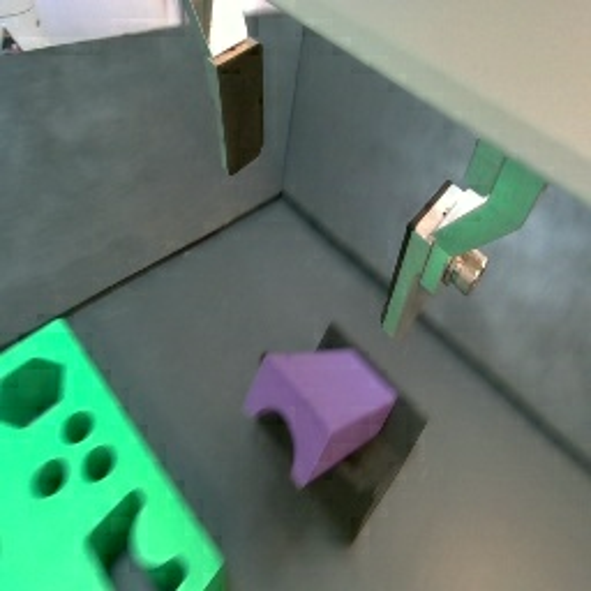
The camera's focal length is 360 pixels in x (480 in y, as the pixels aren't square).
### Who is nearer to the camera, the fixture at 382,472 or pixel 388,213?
The fixture at 382,472.

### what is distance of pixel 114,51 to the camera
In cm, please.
Its depth is about 43.0 centimetres.

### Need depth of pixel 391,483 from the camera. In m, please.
0.326 metres, roughly.

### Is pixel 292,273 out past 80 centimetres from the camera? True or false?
False.

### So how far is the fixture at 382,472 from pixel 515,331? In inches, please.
Close to 8.1 inches.

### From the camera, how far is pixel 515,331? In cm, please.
Around 40.1 centimetres.

